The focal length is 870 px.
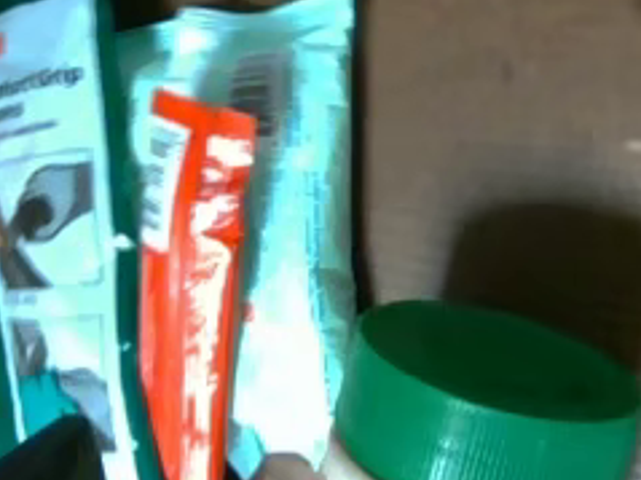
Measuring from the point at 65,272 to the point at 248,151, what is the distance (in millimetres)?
75

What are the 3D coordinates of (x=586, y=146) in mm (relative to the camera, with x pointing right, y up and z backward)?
(67, 23, -211)

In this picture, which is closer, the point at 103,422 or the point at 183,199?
the point at 183,199

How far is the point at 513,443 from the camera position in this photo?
6.44 inches

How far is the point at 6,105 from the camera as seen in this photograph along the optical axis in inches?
10.58

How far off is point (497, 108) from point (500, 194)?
0.022 meters

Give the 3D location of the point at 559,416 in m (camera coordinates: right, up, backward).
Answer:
(0.046, -0.034, -0.165)

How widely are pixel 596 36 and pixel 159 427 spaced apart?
156 mm

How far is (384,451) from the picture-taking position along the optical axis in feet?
0.581

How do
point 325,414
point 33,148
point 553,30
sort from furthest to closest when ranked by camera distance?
1. point 33,148
2. point 325,414
3. point 553,30

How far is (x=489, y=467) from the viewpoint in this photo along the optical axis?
0.542 ft

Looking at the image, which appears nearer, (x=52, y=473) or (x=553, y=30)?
(x=52, y=473)

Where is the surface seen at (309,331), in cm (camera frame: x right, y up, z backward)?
(-0.2, -2.3, -23.2)

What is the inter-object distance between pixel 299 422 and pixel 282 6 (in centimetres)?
11.5

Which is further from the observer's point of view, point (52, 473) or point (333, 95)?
point (333, 95)

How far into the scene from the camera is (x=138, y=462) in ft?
0.819

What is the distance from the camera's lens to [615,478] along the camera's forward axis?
17.2cm

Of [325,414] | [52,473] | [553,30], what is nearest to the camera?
[52,473]

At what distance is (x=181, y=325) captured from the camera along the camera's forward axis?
0.234 meters

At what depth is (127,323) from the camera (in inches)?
9.83

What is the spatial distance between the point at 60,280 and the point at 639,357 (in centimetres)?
16.0

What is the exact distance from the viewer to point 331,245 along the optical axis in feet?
0.762

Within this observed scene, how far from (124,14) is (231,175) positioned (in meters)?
0.092
